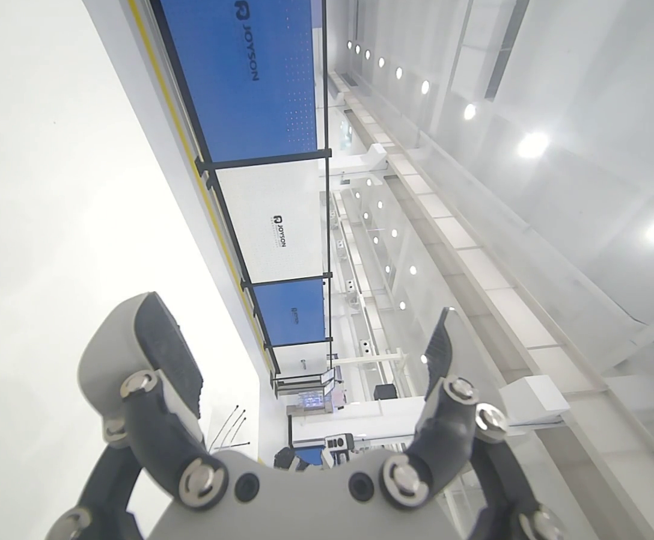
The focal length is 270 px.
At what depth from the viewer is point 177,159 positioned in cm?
162.6

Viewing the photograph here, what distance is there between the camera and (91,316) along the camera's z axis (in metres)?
0.23

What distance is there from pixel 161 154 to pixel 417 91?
4.43 m

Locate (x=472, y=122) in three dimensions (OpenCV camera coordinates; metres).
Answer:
(1.773, -1.822, 3.635)

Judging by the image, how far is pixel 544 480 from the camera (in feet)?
9.21

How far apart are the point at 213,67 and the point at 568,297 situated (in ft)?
11.63

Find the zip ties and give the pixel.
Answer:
(234, 424)

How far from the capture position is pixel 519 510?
0.217ft

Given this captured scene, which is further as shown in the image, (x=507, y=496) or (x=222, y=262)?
(x=222, y=262)

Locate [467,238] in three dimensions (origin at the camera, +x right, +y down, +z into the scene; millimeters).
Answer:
(1878, -419, 3915)

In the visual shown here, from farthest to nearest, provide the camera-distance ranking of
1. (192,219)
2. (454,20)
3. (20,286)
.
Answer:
(454,20) → (192,219) → (20,286)

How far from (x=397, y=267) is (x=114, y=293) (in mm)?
4961

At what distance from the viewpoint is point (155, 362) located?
0.08 m

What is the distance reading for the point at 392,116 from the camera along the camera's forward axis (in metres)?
5.38

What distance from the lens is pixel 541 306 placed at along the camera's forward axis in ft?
10.39

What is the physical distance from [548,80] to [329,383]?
3880 millimetres

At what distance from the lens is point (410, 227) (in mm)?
4854

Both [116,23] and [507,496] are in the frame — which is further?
[116,23]
